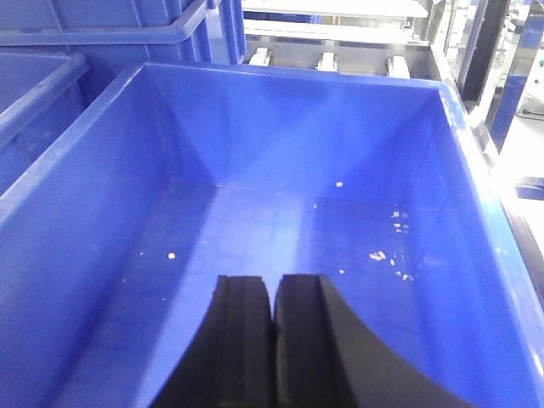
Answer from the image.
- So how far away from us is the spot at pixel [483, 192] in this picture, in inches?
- ~12.4 in
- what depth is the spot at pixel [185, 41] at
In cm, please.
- ~50.3 cm
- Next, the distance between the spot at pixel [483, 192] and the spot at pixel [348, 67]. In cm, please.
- ~67.3 cm
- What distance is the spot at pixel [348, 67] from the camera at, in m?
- ~0.933 m
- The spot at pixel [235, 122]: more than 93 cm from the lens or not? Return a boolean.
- False
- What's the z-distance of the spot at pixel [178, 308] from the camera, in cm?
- ~42.3 cm
